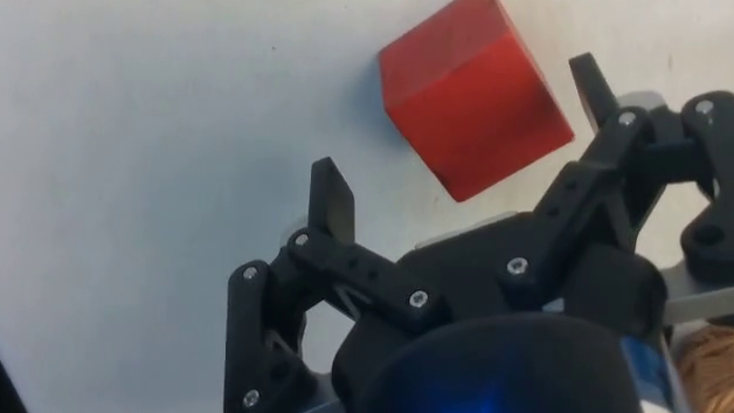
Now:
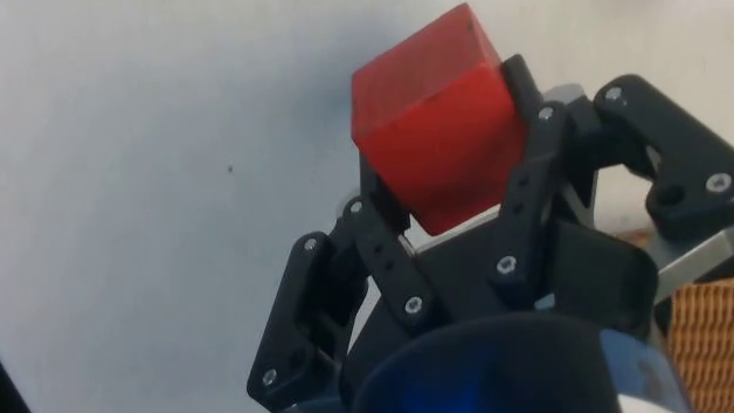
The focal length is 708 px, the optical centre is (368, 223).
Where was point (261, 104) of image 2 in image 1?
[369, 182]
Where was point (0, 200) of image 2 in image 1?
[62, 267]
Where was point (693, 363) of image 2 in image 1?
out of view
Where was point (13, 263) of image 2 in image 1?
[67, 330]
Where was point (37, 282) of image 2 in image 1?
[92, 349]
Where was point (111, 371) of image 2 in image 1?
out of view
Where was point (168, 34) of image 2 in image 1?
[280, 108]
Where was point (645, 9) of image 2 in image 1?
out of view
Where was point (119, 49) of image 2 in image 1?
[222, 121]
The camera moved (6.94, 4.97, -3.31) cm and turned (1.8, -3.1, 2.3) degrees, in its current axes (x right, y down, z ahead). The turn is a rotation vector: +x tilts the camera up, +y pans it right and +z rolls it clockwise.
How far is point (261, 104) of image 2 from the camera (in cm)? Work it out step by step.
Same point in image 1: (369, 182)
Lens distortion: small
With the camera's turn undone = (369, 182) rotated by (-1.8, 3.1, -2.3) degrees = (406, 203)
Disparity in x = 406 - 261 = 145 px
Pixels from centre = 406 - 368 = 38 px
Depth = (focal length × move right - pixels from centre × move ahead) / disparity = (708 × 6.94 - 38 × (-3.31)) / 145 = (4913.52 - (-125.78)) / 145 = 5039.3 / 145 = 34.8 cm
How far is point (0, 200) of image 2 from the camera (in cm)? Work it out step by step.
Same point in image 1: (62, 267)
Lens distortion: small
With the camera's turn undone = (62, 267) rotated by (-1.8, 3.1, -2.3) degrees = (108, 299)
Disparity in x = 108 - 0 = 108 px
Pixels from centre = 108 - 368 = -260 px
Depth = (focal length × move right - pixels from centre × move ahead) / disparity = (708 × 6.94 - (-260) × (-3.31)) / 108 = (4913.52 - 860.6) / 108 = 4052.92 / 108 = 37.5 cm
